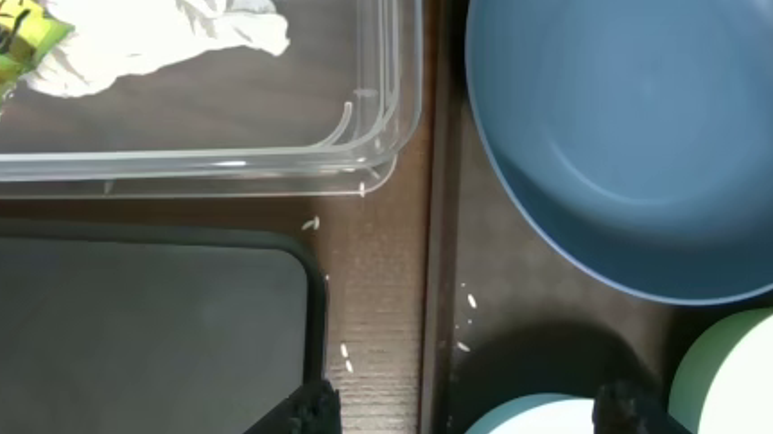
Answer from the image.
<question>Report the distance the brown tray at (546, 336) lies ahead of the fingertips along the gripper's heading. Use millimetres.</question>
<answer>Roughly 154 millimetres.</answer>
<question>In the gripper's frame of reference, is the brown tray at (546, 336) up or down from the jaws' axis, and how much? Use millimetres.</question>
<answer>Down by 108 millimetres.</answer>
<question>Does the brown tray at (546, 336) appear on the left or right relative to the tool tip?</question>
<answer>Right.</answer>
